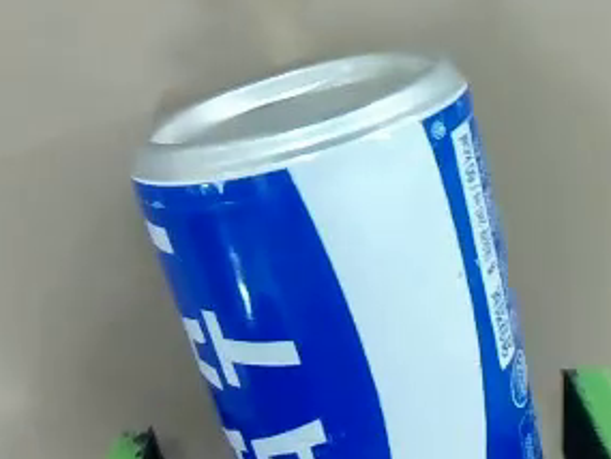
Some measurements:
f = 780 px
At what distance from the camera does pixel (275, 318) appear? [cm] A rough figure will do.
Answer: roughly 10 cm
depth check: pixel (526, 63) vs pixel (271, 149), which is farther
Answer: pixel (526, 63)
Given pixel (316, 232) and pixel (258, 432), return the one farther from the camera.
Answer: pixel (258, 432)
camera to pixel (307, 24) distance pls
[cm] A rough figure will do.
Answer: roughly 12 cm
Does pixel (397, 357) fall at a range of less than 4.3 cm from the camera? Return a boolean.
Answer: false
